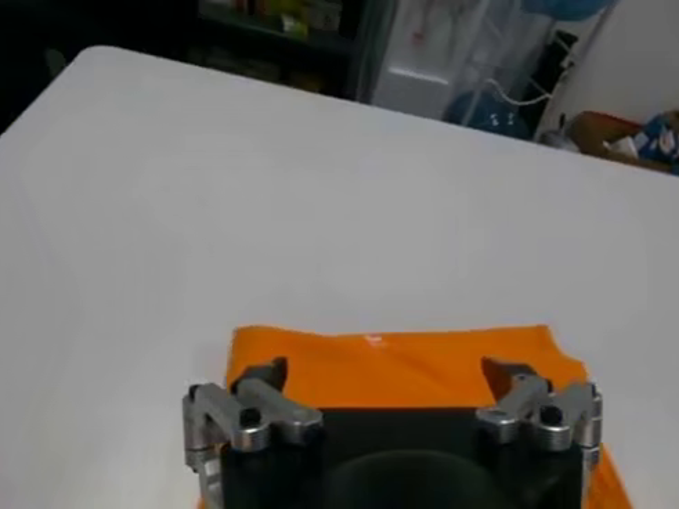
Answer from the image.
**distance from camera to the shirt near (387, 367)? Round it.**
32 cm

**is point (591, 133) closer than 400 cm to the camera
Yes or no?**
Yes

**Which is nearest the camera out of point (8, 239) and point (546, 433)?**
Point (546, 433)

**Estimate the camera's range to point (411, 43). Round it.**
157 cm

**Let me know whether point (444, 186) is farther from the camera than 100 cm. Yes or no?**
No

